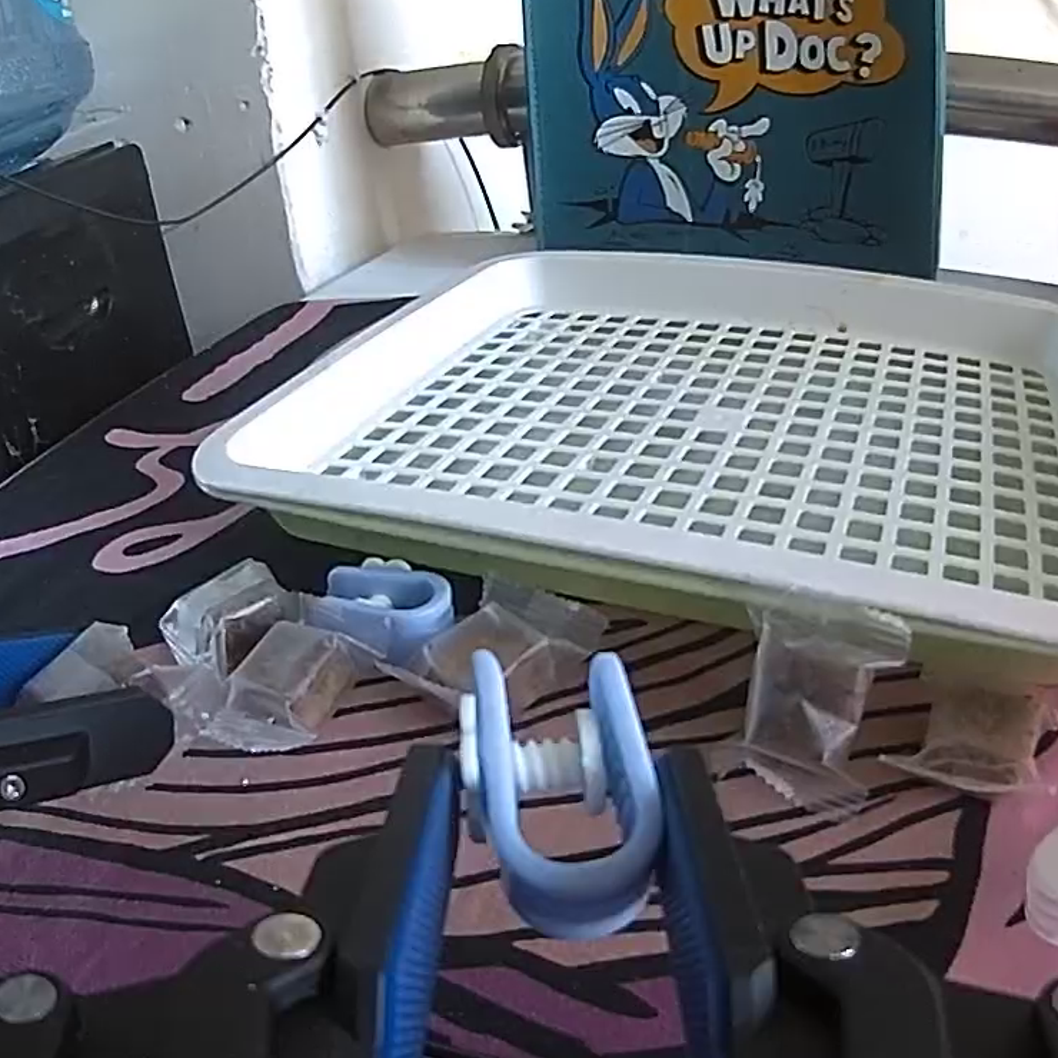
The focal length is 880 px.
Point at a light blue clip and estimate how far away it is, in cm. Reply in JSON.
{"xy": [562, 897], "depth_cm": 10.4}
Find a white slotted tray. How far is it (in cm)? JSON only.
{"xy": [665, 432], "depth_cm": 32.2}
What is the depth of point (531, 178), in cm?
53.5
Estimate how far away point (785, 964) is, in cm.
7.5
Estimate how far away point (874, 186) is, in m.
0.453
